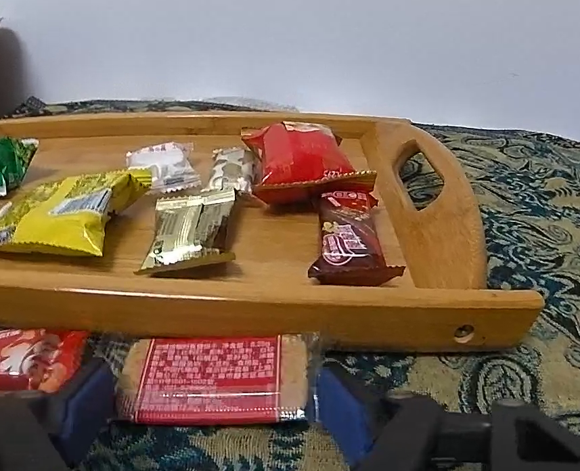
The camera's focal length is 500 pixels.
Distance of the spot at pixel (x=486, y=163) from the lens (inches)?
15.9 inches.

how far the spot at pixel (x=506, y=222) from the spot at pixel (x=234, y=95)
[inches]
16.6 inches.

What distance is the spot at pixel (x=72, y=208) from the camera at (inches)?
8.7 inches.

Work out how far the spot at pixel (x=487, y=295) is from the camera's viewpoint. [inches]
6.8 inches.

